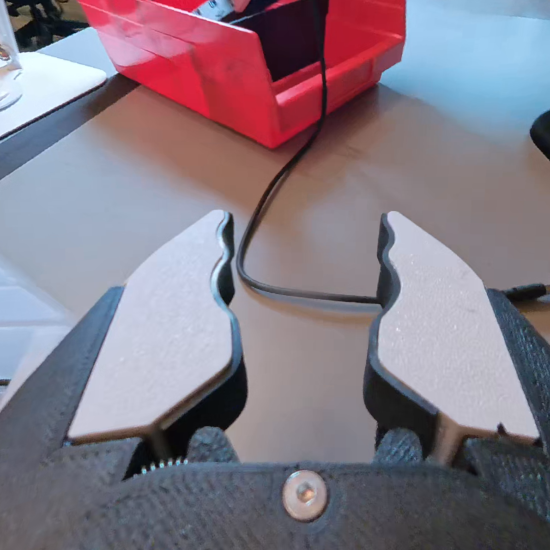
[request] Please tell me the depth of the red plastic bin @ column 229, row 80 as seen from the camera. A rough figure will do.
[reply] Approximately 30 centimetres.
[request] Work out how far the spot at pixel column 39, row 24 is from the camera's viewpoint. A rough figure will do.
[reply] Approximately 199 centimetres.
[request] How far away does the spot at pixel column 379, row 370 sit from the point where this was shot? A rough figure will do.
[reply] Approximately 7 centimetres.
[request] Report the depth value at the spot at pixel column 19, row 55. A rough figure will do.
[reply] Approximately 49 centimetres.
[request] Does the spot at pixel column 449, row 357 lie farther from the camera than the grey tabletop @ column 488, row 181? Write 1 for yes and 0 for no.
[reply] 0
